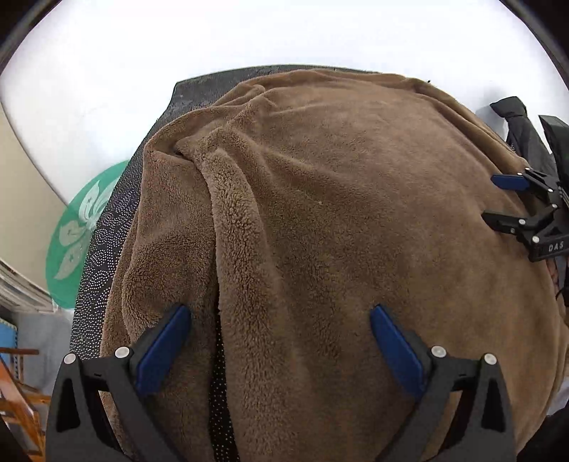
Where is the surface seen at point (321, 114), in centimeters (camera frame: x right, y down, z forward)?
(4.0, -12.8, 19.5)

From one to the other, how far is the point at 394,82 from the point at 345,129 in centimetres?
23.7

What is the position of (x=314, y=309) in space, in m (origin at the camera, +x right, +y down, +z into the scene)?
(0.017, 0.035, 0.107)

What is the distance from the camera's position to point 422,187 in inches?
5.61

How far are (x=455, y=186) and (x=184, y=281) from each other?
0.217 meters

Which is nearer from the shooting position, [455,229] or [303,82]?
[455,229]

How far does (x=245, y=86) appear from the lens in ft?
0.768

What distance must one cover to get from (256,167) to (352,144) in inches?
3.52

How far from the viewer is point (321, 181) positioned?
0.143 metres

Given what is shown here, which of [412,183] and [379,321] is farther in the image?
[412,183]

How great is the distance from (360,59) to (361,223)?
25.70 inches

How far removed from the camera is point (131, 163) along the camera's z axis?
0.209 m

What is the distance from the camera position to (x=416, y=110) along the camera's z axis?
0.736 feet

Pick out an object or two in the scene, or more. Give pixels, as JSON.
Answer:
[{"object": "dark dotted mat", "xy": [103, 256]}]

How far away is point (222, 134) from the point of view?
15.0cm

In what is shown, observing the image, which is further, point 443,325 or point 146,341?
point 443,325

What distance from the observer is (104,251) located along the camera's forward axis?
14.8 cm

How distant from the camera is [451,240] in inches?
4.81
